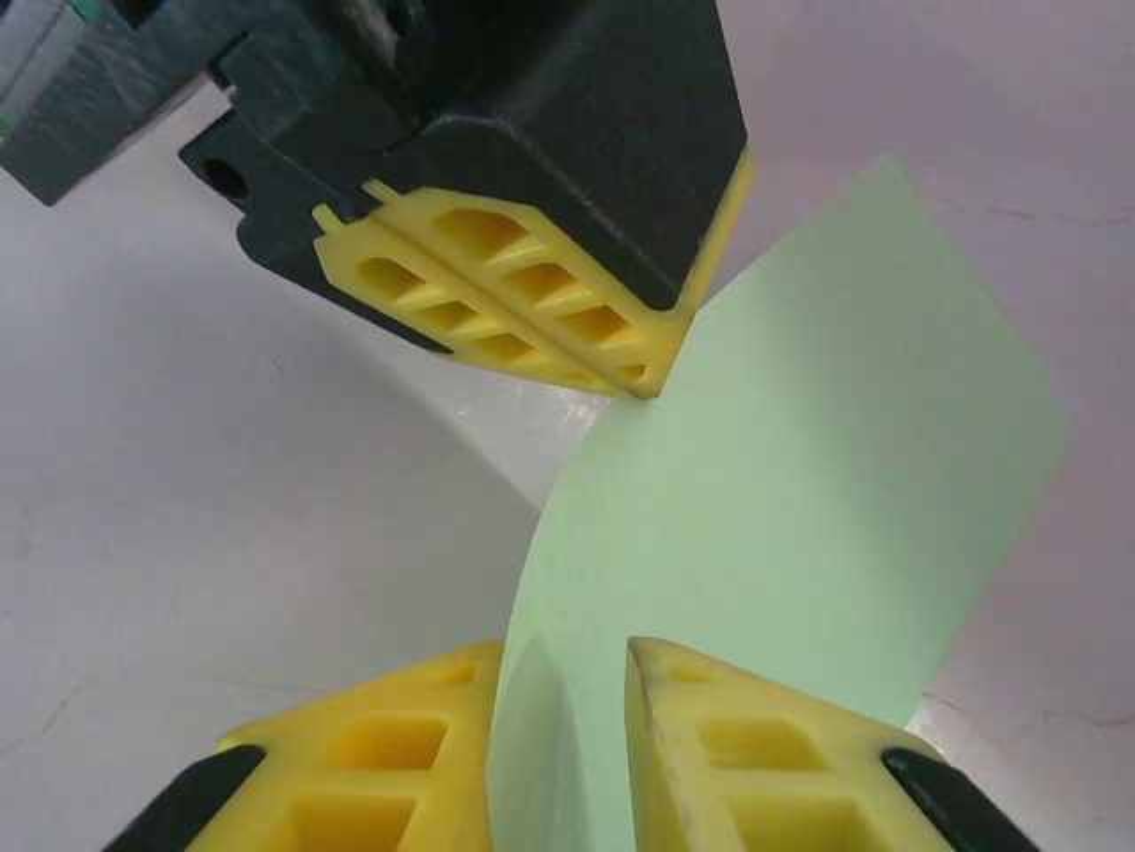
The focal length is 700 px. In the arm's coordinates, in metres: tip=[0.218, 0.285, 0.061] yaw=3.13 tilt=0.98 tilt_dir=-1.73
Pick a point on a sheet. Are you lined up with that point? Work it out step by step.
Sheet: pixel (798, 462)
Where the gripper would land, going straight down: (544, 696)
Gap right in the image ~ 0.060 m
Gap up in the image ~ 0.054 m
Image right, in the arm's axes = (cos(yaw), sin(yaw)) = (cos(3.13), sin(3.13)) = (-1.000, 0.012)
Image up, in the arm's axes = (-sin(yaw), cos(yaw)) = (-0.012, -1.000)
Move = gap right * image right + gap up * image up = 0.060 * (-1.000, 0.012) + 0.054 * (-0.012, -1.000) = (-0.061, -0.053) m
Goal = tip + move = (0.218, 0.285) + (-0.061, -0.053) = (0.157, 0.232) m
Distance to move = sqrt((-0.061)**2 + (-0.053)**2) = 0.081 m
Lined up (within 0.02 m)? 0.081 >= 0.02, so no
